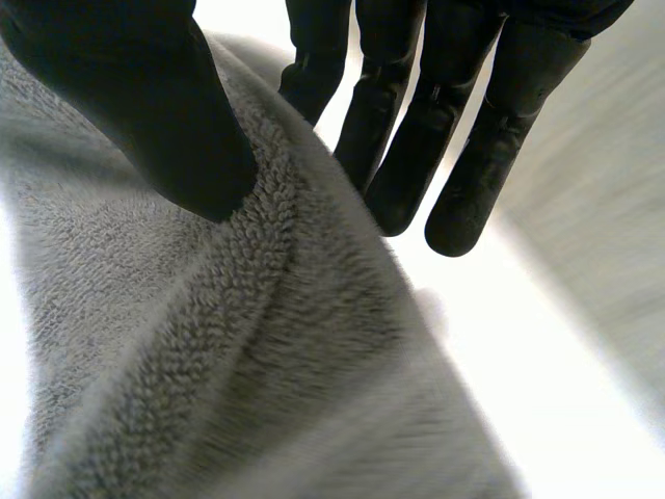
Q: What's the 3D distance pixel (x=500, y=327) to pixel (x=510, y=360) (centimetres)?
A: About 3.4 cm.
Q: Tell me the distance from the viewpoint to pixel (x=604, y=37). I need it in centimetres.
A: About 48.6 cm from the camera.
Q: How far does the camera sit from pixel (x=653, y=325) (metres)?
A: Around 0.456 m.
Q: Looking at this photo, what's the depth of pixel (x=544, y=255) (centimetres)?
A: The camera is 54.1 cm from pixel (x=544, y=255).
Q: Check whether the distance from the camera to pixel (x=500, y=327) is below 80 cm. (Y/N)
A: Y.
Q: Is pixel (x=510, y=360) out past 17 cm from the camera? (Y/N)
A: Y.
